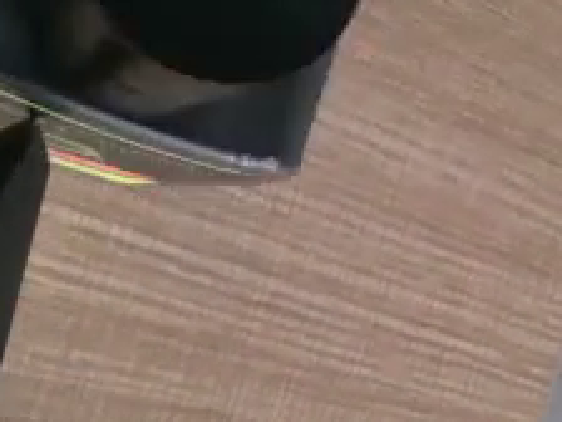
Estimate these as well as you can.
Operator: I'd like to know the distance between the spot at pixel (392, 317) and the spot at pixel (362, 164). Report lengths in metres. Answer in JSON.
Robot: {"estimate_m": 0.047}
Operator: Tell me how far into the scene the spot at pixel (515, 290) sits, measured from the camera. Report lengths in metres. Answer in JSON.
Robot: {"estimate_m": 0.261}
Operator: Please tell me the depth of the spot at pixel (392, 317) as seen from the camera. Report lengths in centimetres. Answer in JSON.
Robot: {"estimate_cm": 24.5}
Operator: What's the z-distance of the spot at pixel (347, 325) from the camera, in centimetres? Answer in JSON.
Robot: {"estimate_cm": 24.0}
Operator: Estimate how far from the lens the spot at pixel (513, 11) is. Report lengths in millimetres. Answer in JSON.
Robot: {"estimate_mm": 249}
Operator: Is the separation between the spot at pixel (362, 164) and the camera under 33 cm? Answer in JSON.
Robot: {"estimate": true}
